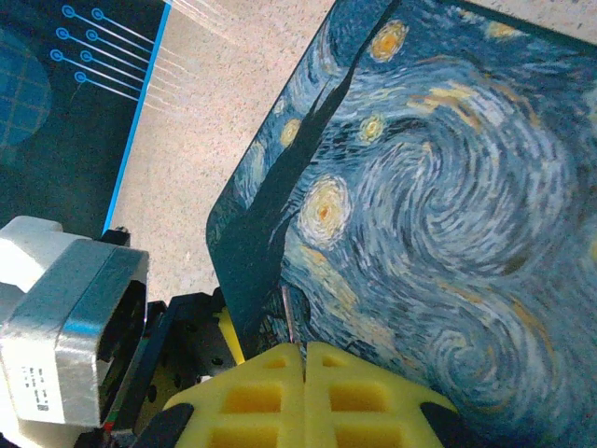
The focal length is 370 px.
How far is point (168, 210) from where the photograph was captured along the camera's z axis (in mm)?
426

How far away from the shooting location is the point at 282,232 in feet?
0.41

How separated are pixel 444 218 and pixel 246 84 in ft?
1.00

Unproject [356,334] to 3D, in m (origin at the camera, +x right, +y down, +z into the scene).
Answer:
(0.014, 0.027, 0.093)

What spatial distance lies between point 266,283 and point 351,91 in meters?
0.07

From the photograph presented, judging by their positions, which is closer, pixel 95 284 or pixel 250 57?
pixel 95 284

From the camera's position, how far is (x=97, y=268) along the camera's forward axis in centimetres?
10.5

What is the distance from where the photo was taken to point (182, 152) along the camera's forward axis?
42.9 cm

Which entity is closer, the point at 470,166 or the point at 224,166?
the point at 470,166

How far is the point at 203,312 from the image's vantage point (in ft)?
0.55

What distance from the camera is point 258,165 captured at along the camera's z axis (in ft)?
0.47

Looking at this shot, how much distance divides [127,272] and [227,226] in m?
0.06

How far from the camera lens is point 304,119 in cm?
12.4

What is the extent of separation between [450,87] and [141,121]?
616mm

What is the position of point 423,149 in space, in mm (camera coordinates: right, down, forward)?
(29, -19, 87)

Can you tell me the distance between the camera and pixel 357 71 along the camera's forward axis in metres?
0.11

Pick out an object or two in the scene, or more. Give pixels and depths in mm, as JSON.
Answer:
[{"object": "tin", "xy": [438, 206], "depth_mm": 81}]

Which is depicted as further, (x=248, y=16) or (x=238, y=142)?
(x=248, y=16)
